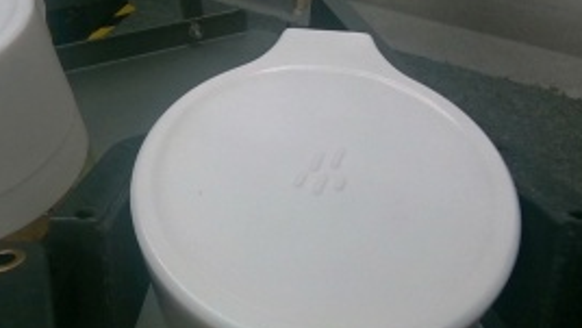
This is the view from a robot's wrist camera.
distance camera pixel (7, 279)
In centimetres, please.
Approximately 6.1cm
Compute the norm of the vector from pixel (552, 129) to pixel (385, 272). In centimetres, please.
Approximately 148.6cm
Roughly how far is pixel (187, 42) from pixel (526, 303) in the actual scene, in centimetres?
Approximately 29.1cm
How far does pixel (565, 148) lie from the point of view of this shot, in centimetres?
Approximately 131.2cm
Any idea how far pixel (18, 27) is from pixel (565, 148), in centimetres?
Approximately 144.9cm
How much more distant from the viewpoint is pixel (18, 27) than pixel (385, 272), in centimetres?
Approximately 4.4cm
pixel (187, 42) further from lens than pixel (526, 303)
Yes
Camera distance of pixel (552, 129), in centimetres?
Approximately 135.9cm
